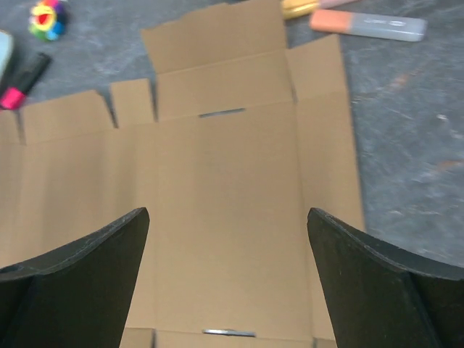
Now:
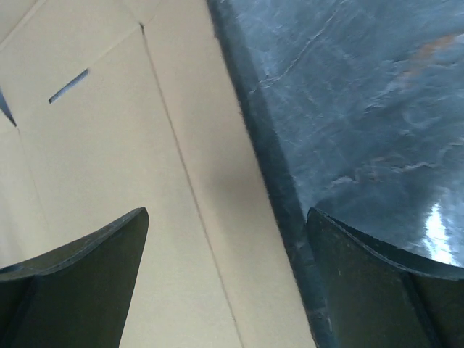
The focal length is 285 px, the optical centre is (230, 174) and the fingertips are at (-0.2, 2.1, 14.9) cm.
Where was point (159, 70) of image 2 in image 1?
[300, 127]
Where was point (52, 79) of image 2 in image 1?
[209, 104]
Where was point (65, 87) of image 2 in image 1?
[218, 112]
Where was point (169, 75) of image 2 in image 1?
[306, 133]
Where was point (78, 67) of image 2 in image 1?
[236, 104]
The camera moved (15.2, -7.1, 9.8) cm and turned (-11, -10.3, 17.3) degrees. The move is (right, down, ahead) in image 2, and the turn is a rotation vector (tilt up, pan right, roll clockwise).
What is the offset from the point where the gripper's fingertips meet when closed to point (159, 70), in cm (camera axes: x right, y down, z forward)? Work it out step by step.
Same point in image 1: (300, 127)
Lens distortion: small
Corrected for the turn = (300, 127) rotated by (11, 10.3, -17.3) degrees = (334, 34)
Disparity in x = 334 − 159 = 175 px
Pixels from centre = 334 − 230 = 104 px
Depth = (focal length × move right − pixels from centre × move ahead) ÷ disparity = (285 × 15.2 − 104 × 9.8) ÷ 175 = (4332 − 1019.2) ÷ 175 = 3312.8 ÷ 175 = 18.9 cm
Right of the camera = (x − centre x) × depth ÷ focal length = (159 − 230) × 18.9 ÷ 285 = -4.7 cm
Down from the camera = (y − centre y) × depth ÷ focal length = (70 − 174) × 18.9 ÷ 285 = -6.9 cm
Offset = (right, down, depth) − fingertips = (-4.7, -6.9, 18.9) − (-0.2, 2.1, 14.9) = (-4.5, -9.0, 4.0) cm
Between the fingers? no
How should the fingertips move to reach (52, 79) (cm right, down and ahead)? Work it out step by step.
Same point in image 1: (209, 104)
Lens distortion: small
Corrected for the turn = (209, 104) rotated by (11, 10.3, -17.3) degrees = (230, 46)
Disparity in x = 230 − 52 = 178 px
Pixels from centre = 230 − 230 = 0 px
Depth = (focal length × move right − pixels from centre × move ahead) ÷ disparity = (285 × 15.2 − 0 × 9.8) ÷ 178 = (4332 − 0) ÷ 178 = 4332 ÷ 178 = 24.3 cm
Right of the camera ≈ -15.4 cm
Down from the camera ≈ -8.3 cm
Offset = (right, down, depth) − fingertips = (-15.4, -8.3, 24.3) − (-0.2, 2.1, 14.9) = (-15.2, -10.4, 9.4) cm
Between the fingers? no
